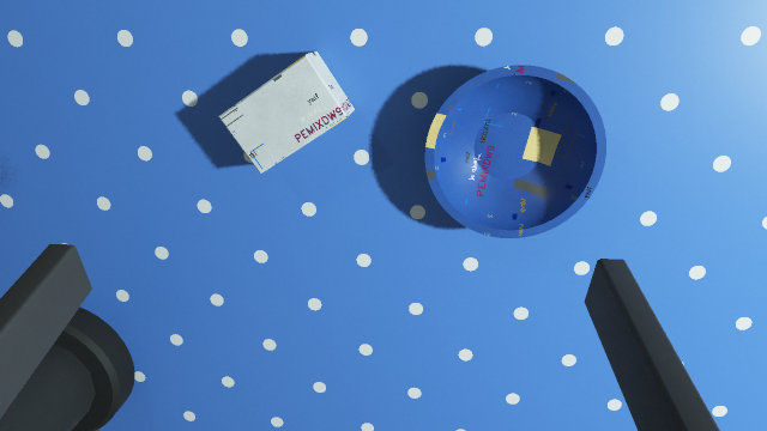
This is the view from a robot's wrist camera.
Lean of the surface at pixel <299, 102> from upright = 90°
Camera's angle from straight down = 21°
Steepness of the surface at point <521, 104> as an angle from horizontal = 36°
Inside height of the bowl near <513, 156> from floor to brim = 20 millimetres
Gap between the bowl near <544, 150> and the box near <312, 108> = 38 millimetres
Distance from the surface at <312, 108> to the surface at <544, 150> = 116 millimetres
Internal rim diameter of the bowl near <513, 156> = 74 millimetres
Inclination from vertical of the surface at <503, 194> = 53°
